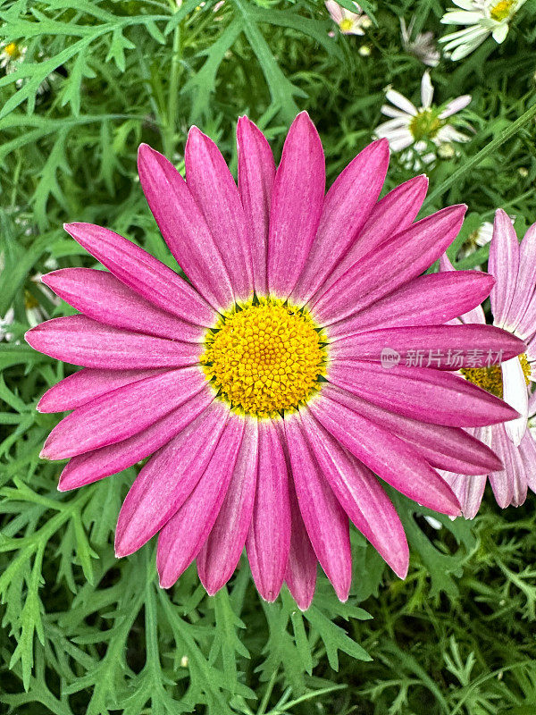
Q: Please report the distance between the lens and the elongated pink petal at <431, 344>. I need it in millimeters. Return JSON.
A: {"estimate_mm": 116}
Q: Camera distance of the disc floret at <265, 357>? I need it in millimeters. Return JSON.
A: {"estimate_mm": 132}
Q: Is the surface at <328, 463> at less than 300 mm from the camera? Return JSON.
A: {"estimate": true}
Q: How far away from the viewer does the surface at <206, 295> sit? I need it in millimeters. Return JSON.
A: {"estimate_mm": 133}
